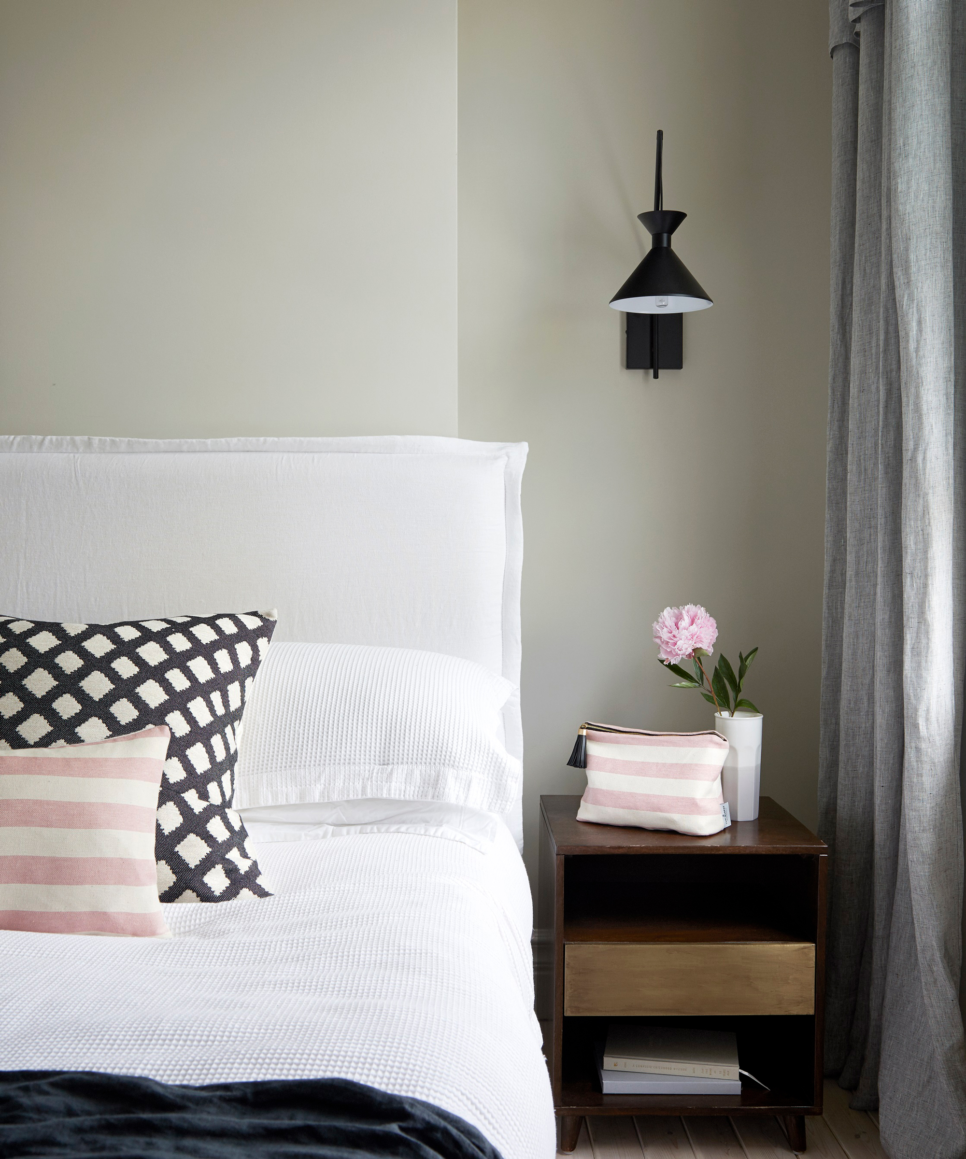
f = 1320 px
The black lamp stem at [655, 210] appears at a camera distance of 2.53 meters.
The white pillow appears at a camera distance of 1.98 meters.
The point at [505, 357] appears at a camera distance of 2.64 meters.
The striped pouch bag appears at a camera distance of 2.26 meters.
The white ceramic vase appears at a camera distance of 2.32 meters.
